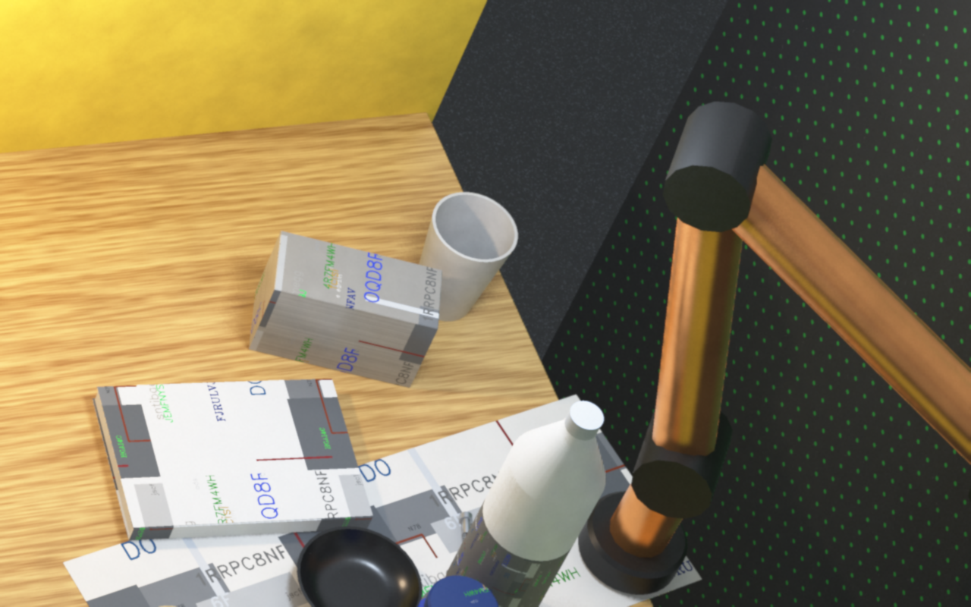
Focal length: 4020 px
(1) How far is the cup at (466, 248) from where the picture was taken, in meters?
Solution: 3.88
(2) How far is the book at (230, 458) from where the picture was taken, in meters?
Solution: 3.66
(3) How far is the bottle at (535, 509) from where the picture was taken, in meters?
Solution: 3.47
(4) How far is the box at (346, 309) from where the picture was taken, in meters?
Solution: 3.73
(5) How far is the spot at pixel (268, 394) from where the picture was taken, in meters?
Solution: 3.73
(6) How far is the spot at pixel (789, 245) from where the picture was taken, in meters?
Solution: 3.37
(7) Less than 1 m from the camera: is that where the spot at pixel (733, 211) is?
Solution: No
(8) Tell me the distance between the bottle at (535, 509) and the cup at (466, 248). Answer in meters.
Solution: 0.48
